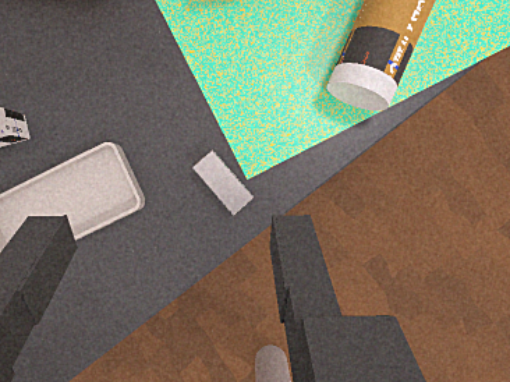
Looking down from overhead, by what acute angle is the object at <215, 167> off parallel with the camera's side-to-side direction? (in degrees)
49

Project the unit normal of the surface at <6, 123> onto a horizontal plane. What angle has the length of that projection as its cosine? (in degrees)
0

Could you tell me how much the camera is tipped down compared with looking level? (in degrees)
88

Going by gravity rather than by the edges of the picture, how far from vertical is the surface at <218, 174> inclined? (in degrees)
90

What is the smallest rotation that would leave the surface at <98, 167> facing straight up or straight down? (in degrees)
0

